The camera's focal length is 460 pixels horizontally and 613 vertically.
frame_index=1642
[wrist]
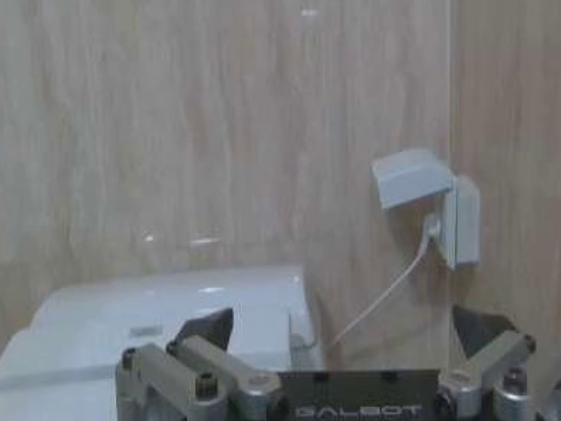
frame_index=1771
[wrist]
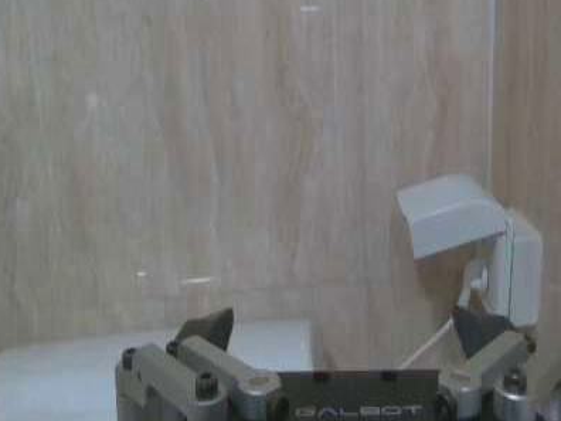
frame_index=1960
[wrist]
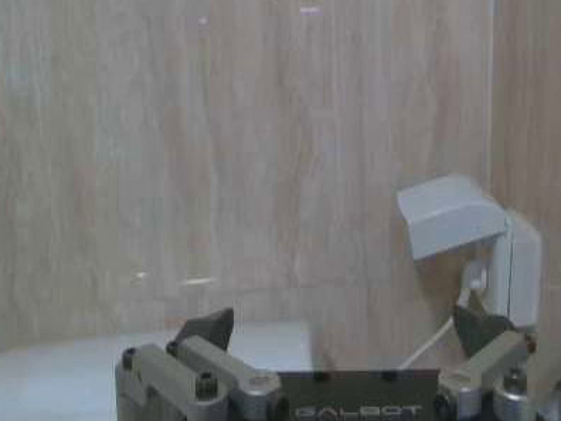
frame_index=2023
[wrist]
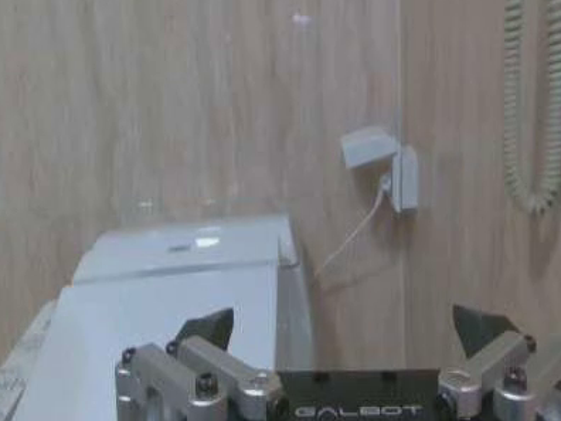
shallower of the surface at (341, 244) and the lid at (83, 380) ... lid at (83, 380)
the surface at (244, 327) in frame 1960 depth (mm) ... 610
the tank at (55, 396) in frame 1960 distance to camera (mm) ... 520
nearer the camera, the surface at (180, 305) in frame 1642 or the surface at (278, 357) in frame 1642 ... surface at (278, 357) in frame 1642
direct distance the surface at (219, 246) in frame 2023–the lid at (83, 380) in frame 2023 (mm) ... 270
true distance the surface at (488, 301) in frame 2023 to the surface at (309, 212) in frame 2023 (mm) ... 546
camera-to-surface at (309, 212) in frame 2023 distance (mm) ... 1063
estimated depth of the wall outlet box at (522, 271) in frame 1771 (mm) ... 478
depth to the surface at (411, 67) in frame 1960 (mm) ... 592
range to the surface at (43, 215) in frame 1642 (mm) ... 822
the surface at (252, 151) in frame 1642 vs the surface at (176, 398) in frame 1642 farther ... surface at (252, 151) in frame 1642
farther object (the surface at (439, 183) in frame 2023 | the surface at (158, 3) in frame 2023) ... surface at (158, 3) in frame 2023
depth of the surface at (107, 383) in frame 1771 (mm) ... 521
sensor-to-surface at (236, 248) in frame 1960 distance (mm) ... 650
